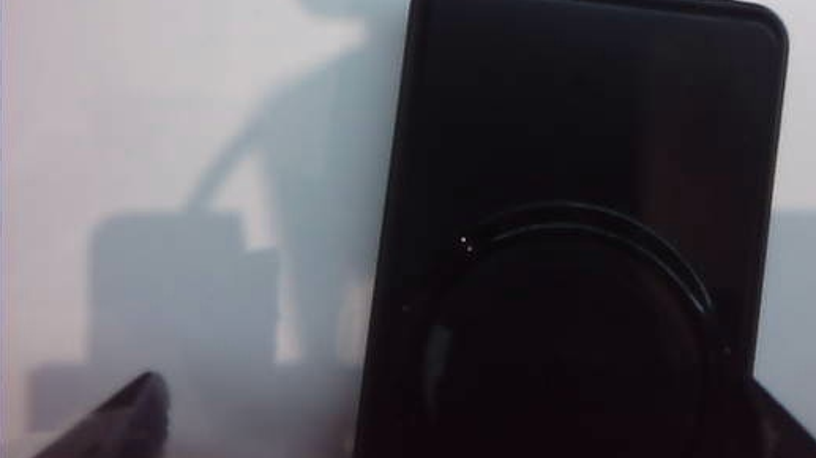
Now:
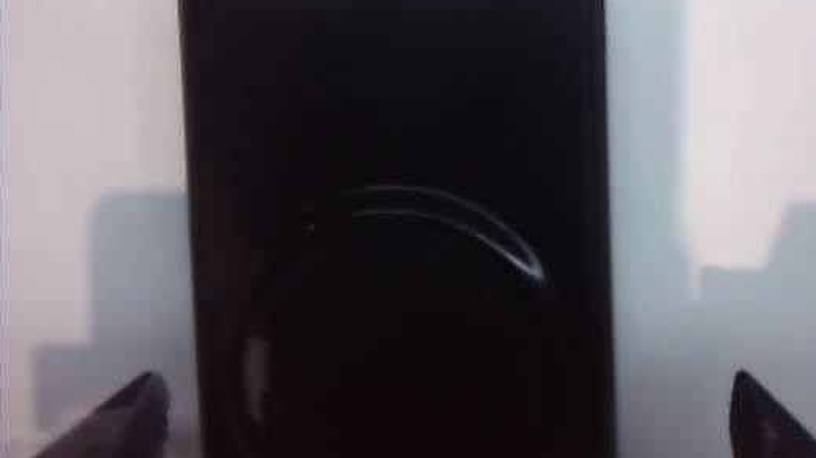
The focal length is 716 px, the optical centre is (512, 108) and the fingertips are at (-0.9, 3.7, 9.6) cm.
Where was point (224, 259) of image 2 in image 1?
[419, 252]
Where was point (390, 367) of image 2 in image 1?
[561, 366]
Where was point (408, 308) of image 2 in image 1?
[584, 314]
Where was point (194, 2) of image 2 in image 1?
[425, 17]
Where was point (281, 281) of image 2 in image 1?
[471, 278]
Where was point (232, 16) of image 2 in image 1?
[459, 34]
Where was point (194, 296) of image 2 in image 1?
[378, 285]
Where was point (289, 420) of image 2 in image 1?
[460, 408]
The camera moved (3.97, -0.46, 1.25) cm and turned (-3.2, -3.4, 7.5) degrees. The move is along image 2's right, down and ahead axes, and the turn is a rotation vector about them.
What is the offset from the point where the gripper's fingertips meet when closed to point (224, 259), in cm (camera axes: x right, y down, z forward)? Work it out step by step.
Same point in image 1: (419, 252)
Lens distortion: small
With the camera's turn undone = (419, 252) rotated by (3.2, 3.4, -7.5) degrees = (479, 218)
Shift in x = 479 - 224 = 255 px
Pixels from centre = 479 - 512 = -33 px
Depth = (focal length * move right - pixels from centre * move ahead) / shift = (716 * 3.97 - (-33) * 1.25) / 255 = (2842.52 - (-41.25)) / 255 = 2883.77 / 255 = 11.3 cm
Right of the camera = (x - centre x) * depth / focal length = (224 - 512) * 11.3 / 716 = -4.5 cm
Down from the camera = (y - centre y) * depth / focal length = (259 - 108) * 11.3 / 716 = 2.4 cm
From the fingertips = (right, down, depth) - fingertips = (-4.5, 2.4, 11.3) - (-0.9, 3.7, 9.6) = (-3.6, -1.3, 1.7) cm
Would closing now pinch that exact spot? no
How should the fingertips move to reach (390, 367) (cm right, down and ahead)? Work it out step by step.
Same point in image 1: (561, 366)
Lens distortion: small
With the camera's turn undone = (561, 366) rotated by (3.2, 3.4, -7.5) degrees = (633, 312)
Shift in x = 633 - 390 = 243 px
Pixels from centre = 633 - 512 = 121 px
Depth = (focal length * move right - pixels from centre * move ahead) / shift = (716 * 3.97 - 121 * 1.25) / 243 = (2842.52 - 151.25) / 243 = 2691.27 / 243 = 11.1 cm
Right of the camera = (x - centre x) * depth / focal length = (390 - 512) * 11.1 / 716 = -1.9 cm
Down from the camera = (y - centre y) * depth / focal length = (367 - 108) * 11.1 / 716 = 4.0 cm
From the fingertips = (right, down, depth) - fingertips = (-1.9, 4.0, 11.1) - (-0.9, 3.7, 9.6) = (-1.0, 0.3, 1.5) cm
Would closing now pinch that exact spot? maybe
